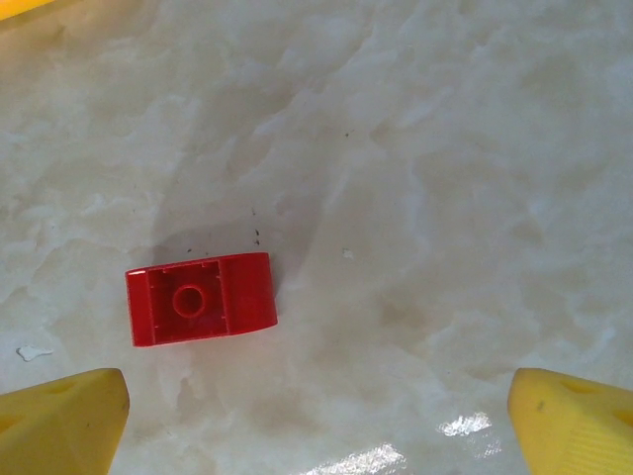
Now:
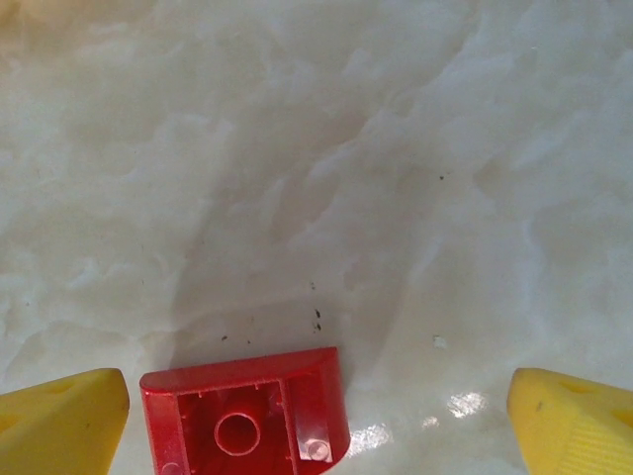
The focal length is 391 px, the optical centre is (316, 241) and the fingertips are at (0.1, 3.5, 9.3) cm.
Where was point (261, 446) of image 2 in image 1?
[205, 313]
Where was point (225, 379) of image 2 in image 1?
[182, 262]
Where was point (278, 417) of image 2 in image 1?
[217, 289]
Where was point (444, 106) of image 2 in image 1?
[348, 85]
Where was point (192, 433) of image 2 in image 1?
[157, 301]
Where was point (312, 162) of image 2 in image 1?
[254, 126]
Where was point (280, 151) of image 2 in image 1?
[233, 119]
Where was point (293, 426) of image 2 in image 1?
[227, 293]
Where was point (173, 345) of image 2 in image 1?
[152, 256]
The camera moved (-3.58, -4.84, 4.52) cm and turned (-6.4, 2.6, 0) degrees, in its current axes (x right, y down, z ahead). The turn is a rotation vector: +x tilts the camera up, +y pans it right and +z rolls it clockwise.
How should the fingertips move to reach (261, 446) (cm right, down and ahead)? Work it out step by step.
In image 1: (205, 313)
Lens distortion: small
Corrected for the turn = (205, 313) rotated by (6.4, -2.6, 0) degrees = (187, 269)
Disparity in y = 269 - 446 = -177 px
Pixels from centre = 269 - 241 = 28 px
Depth = (focal length · move down - pixels from centre · move ahead) / disparity = (391 · (-4.84) - 28 · 4.52) / (-177) = (-1892.44 - 126.56) / (-177) = -2019 / (-177) = 11.4 cm
Right of the camera = (x - centre x) · depth / focal length = (261 - 316) · 11.4 / 391 = -1.6 cm
Down from the camera = (y - centre y) · depth / focal length = (446 - 241) · 11.4 / 391 = 6.0 cm
Offset = (right, down, depth) - fingertips = (-1.6, 6.0, 11.4) - (0.1, 3.5, 9.3) = (-1.7, 2.5, 2.1) cm
Between the fingers? no
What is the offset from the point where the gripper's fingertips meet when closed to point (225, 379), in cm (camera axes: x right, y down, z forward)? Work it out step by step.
In image 1: (182, 262)
Lens distortion: small
Corrected for the turn = (182, 262) rotated by (6.4, -2.6, 0) degrees = (162, 218)
Disparity in y = 218 - 379 = -161 px
Pixels from centre = 218 - 241 = -23 px
Depth = (focal length · move down - pixels from centre · move ahead) / disparity = (391 · (-4.84) - (-23) · 4.52) / (-161) = (-1892.44 - (-103.96)) / (-161) = -1788.48 / (-161) = 11.1 cm
Right of the camera = (x - centre x) · depth / focal length = (225 - 316) · 11.1 / 391 = -2.6 cm
Down from the camera = (y - centre y) · depth / focal length = (379 - 241) · 11.1 / 391 = 3.9 cm
Offset = (right, down, depth) - fingertips = (-2.6, 3.9, 11.1) - (0.1, 3.5, 9.3) = (-2.7, 0.4, 1.8) cm
Between the fingers? maybe
